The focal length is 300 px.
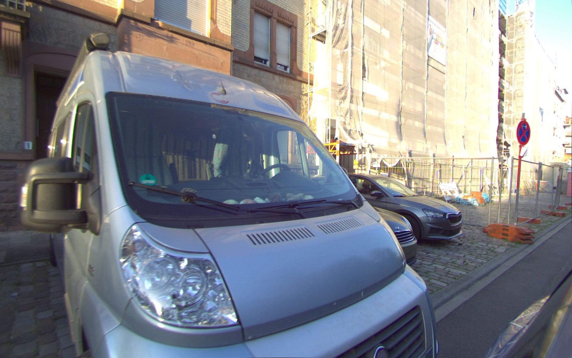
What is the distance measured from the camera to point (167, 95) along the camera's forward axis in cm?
200

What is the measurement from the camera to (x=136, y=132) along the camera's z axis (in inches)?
106

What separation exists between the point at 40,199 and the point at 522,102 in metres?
34.4

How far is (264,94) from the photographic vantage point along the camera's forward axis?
9.16 ft

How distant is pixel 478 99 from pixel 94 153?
2362cm

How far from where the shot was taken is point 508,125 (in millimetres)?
29897

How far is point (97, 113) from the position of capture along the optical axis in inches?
85.4

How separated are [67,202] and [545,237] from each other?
992 centimetres

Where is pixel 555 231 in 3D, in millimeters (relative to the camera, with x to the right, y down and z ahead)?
(7625, 1511, 8247)

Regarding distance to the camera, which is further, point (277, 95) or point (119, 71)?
point (277, 95)

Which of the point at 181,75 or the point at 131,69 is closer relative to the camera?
the point at 131,69

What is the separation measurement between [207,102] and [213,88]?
244mm

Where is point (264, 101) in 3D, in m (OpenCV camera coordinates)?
(-0.15, -0.63, 2.61)

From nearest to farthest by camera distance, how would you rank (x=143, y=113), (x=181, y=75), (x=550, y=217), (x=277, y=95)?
(x=181, y=75)
(x=143, y=113)
(x=277, y=95)
(x=550, y=217)

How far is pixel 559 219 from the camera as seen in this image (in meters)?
10.3

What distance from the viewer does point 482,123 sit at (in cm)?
2080

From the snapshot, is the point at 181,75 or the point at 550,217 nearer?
the point at 181,75

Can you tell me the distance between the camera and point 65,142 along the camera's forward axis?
3.15 m

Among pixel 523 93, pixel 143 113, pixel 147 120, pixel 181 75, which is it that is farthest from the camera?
pixel 523 93

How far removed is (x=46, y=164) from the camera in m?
1.41

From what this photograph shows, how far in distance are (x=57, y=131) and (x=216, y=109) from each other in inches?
89.7

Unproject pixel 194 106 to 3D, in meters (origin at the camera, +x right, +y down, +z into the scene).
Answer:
(-0.64, -0.49, 2.18)

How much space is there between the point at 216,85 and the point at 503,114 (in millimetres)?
30898
